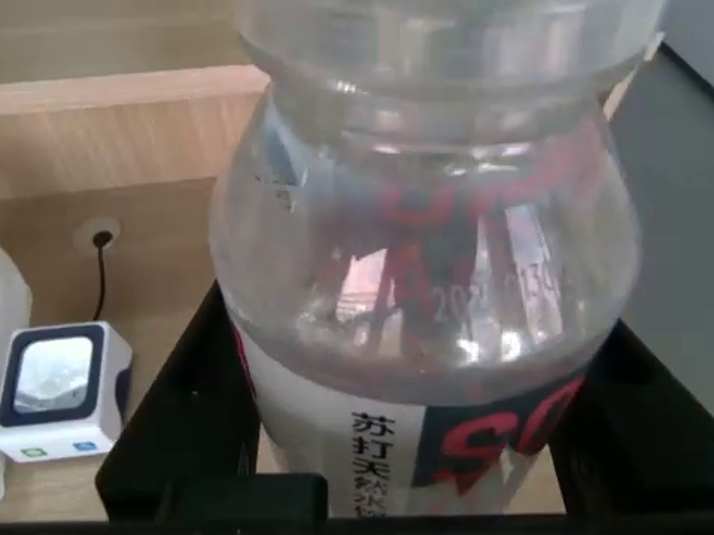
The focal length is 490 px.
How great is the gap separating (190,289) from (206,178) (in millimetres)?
148

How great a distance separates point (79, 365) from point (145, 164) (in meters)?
0.250

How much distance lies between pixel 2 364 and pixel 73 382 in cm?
7.7

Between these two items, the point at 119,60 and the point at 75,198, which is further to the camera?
the point at 75,198

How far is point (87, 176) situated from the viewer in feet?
1.908

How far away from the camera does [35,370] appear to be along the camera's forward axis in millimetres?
429

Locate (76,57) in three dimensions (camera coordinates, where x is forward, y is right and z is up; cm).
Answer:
(39.3, -23.1, 17.4)

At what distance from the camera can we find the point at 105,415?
0.427 m

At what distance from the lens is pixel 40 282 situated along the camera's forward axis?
557 mm

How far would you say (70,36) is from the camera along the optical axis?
414mm

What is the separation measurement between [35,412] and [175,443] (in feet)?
1.399

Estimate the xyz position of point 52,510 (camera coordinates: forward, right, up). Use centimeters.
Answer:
(41.6, -26.5, -21.2)

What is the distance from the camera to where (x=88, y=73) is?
1.246ft

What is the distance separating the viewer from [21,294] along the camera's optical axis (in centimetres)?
47.9

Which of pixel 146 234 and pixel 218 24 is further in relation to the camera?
pixel 146 234

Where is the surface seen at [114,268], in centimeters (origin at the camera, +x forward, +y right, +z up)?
(56.9, -28.8, -0.2)

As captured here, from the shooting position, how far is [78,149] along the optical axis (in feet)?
1.788

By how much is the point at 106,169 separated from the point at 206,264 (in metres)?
0.168

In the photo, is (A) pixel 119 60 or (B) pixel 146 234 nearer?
(A) pixel 119 60

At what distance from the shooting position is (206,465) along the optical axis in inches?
2.86

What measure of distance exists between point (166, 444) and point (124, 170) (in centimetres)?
57.9
